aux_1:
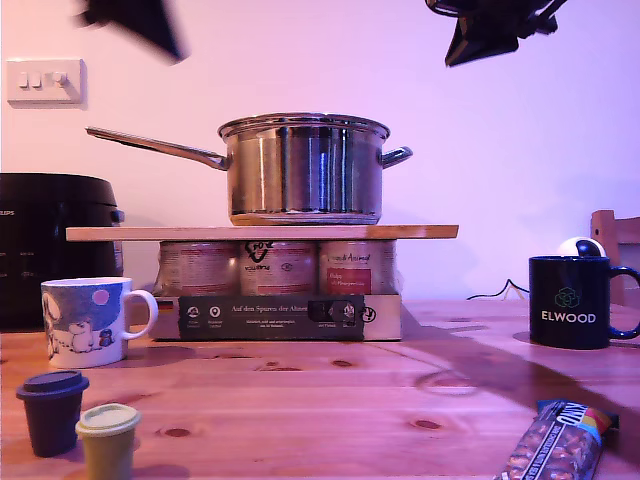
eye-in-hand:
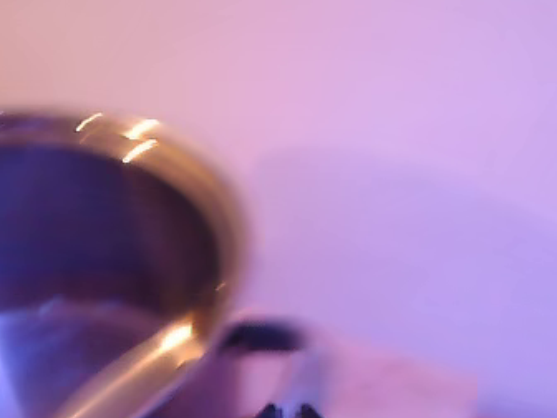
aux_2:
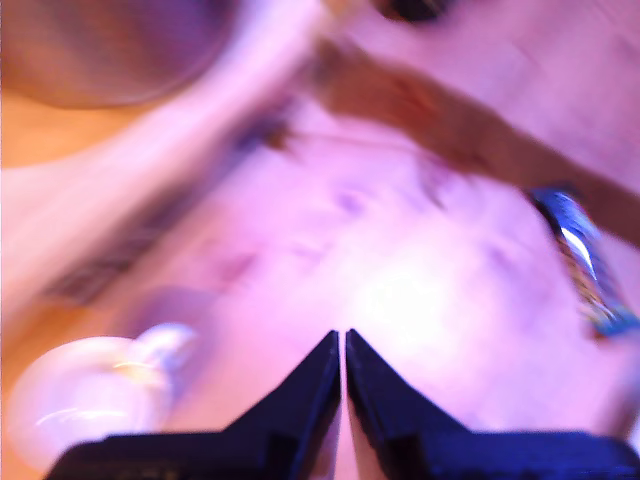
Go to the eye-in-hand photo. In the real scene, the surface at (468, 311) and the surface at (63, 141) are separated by 285 millimetres, point to point.
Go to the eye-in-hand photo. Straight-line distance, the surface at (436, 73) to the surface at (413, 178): 69 millimetres.
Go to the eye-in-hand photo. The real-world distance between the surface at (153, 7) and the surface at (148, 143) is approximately 159 millimetres.
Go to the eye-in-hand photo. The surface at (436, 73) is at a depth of 428 millimetres.
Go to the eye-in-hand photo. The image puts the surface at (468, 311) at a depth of 500 millimetres.
